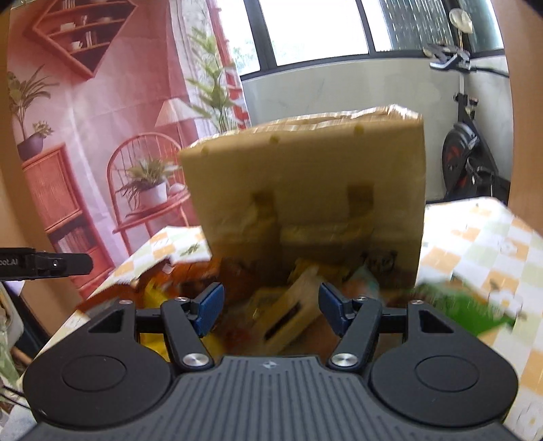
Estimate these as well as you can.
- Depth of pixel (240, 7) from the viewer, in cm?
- 137.0 cm
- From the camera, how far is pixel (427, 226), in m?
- 0.418 m
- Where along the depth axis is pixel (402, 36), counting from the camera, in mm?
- 1270 mm
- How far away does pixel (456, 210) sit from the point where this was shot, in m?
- 0.436 m
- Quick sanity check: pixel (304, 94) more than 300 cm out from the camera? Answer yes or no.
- no
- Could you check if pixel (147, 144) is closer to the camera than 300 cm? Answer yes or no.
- yes
